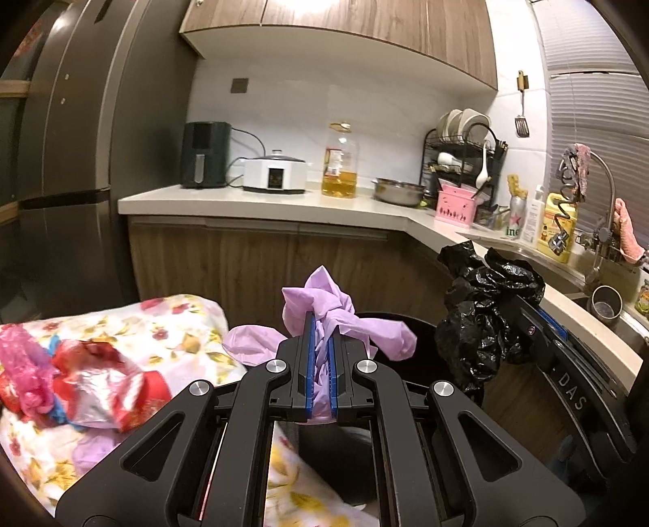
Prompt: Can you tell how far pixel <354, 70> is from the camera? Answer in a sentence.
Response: It's 103.6 centimetres away.

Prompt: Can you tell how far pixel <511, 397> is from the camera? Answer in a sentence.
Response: It's 28.6 centimetres away.

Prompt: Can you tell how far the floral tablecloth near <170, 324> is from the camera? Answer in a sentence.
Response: It's 36.5 centimetres away.

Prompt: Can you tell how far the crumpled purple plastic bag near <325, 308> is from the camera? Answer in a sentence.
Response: It's 12.0 centimetres away.

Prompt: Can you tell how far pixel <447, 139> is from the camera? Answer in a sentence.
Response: It's 99.1 centimetres away.

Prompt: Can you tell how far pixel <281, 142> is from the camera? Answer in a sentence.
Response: It's 113.8 centimetres away.

